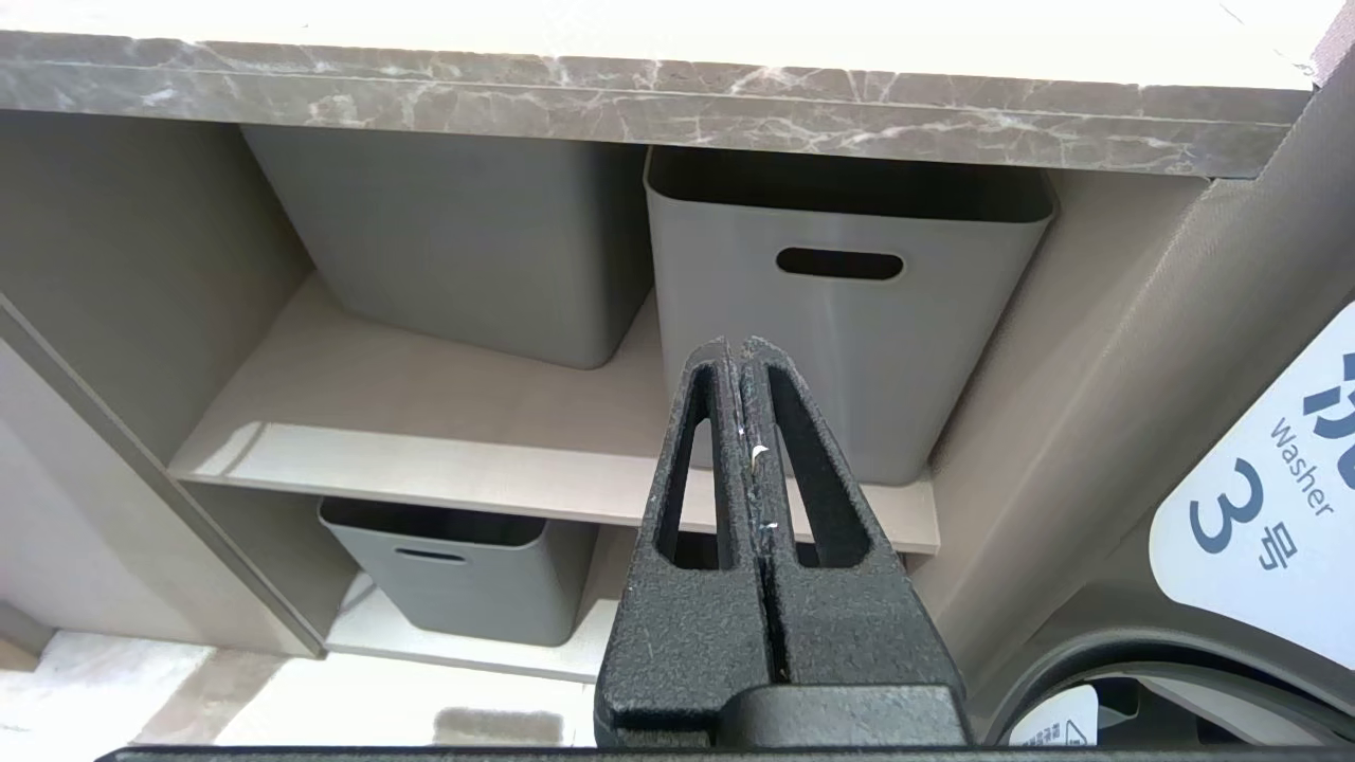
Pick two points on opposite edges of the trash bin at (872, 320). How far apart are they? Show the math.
Actual size ≈ 23.2 cm
Opposite edges: (660, 308), (992, 327)
Size in pixels = √((992 - 660)² + (327 - 308)²) = 333 px
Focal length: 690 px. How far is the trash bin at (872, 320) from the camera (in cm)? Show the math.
Distance = focal length × actual size / size in pixels = 690 × 23.2 / 333 = 48.1 cm
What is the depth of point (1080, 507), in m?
0.448
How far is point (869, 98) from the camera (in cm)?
27.3
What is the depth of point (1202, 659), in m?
0.272
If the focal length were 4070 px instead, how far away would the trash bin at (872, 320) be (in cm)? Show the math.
Distance = focal length × actual size / size in pixels = 4070 × 23.2 / 333 = 283.6 cm
